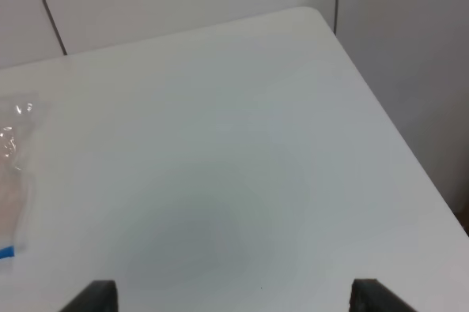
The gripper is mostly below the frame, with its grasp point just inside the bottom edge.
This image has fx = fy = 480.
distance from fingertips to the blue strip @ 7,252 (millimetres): 368
